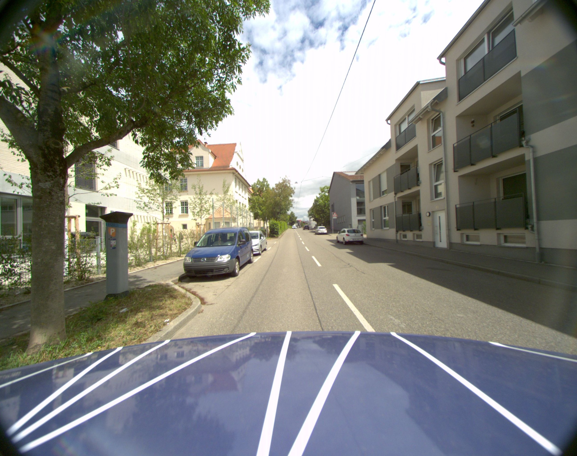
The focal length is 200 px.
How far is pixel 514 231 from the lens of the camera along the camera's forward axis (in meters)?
7.22

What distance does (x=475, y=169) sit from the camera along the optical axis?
29.0 feet

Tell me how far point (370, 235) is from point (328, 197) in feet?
134

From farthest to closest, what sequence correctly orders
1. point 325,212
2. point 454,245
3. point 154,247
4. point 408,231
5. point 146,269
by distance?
point 325,212 → point 408,231 → point 454,245 → point 154,247 → point 146,269

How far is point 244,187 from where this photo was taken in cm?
4241

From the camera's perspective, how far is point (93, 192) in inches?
524

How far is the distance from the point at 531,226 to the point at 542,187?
50.4 inches

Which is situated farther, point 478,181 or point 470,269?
point 478,181

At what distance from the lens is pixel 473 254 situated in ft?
29.8

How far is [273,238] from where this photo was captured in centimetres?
2910

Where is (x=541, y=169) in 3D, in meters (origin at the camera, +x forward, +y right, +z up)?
(6.48, 8.06, 1.94)

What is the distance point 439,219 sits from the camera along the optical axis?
1144cm

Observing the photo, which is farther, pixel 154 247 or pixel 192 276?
pixel 154 247

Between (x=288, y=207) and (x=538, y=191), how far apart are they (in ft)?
97.5

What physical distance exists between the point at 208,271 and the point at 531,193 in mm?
10860

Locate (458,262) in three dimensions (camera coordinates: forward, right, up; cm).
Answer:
(830, 690, -131)

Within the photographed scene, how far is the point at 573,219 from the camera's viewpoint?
5804 millimetres

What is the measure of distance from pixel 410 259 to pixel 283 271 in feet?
21.9

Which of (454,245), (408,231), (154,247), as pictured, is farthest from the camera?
(408,231)

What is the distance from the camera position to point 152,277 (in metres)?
7.35

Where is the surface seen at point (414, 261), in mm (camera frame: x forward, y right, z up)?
(9472, 5854, -1479)

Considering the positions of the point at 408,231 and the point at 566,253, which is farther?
the point at 408,231

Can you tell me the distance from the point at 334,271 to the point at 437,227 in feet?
25.5
